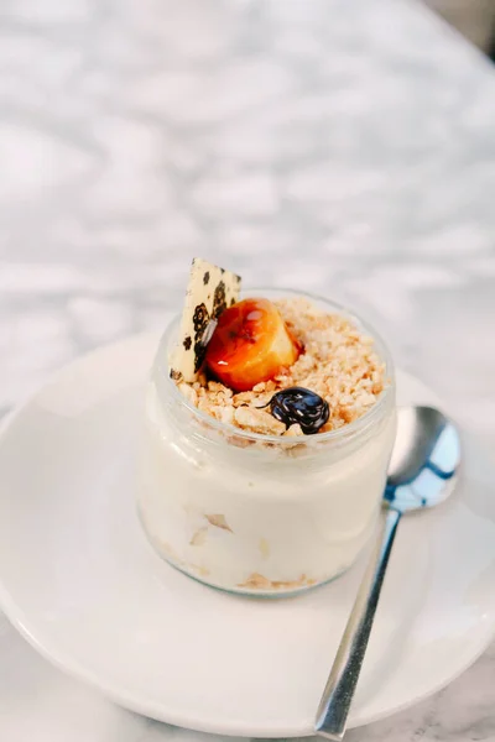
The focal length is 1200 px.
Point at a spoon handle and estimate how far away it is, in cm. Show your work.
Pixel: (354, 639)
Endpoints: (327, 738), (394, 511)
Apparent span = sqrt((394 - 327)^2 + (738 - 511)^2) = 237 px
Real span: about 6.5 cm
Depth = focal length * real span / apparent span = 1200 * 6.5 / 237 = 32.9 cm
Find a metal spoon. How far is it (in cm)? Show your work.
Pixel: (401, 496)
Endpoints: (322, 736), (436, 409)
Apparent span = sqrt((436 - 322)^2 + (736 - 409)^2) = 346 px
Real span: about 11.2 cm
Depth = focal length * real span / apparent span = 1200 * 11.2 / 346 = 38.8 cm
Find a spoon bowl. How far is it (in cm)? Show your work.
Pixel: (422, 459)
Endpoints: (412, 510), (432, 407)
Apparent span = sqrt((432 - 412)^2 + (510 - 407)^2) = 105 px
Real span: about 3.5 cm
Depth = focal length * real span / apparent span = 1200 * 3.5 / 105 = 40.0 cm
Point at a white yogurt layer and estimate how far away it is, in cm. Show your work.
Pixel: (260, 500)
Endpoints: (141, 492), (379, 507)
Apparent span = sqrt((379 - 141)^2 + (507 - 492)^2) = 238 px
Real span: about 6.8 cm
Depth = focal length * real span / apparent span = 1200 * 6.8 / 238 = 34.3 cm
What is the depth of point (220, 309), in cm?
36.4
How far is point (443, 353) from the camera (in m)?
0.486
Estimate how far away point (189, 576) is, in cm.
35.5
